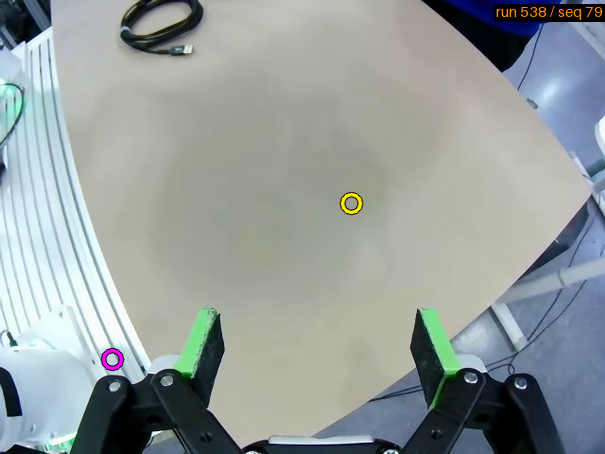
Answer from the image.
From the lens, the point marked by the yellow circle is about 35.7 cm away.
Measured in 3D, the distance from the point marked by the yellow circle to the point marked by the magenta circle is 40.2 cm.
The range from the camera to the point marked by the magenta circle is 43.4 cm.
